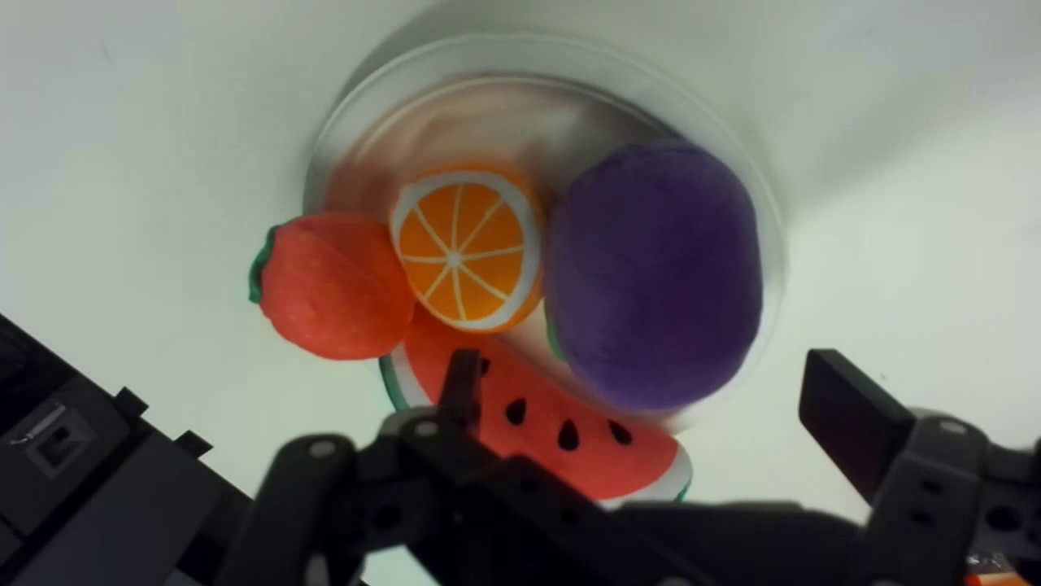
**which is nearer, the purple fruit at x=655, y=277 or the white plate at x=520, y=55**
the purple fruit

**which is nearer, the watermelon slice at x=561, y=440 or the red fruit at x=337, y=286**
the red fruit

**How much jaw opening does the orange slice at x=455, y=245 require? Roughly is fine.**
46 millimeters

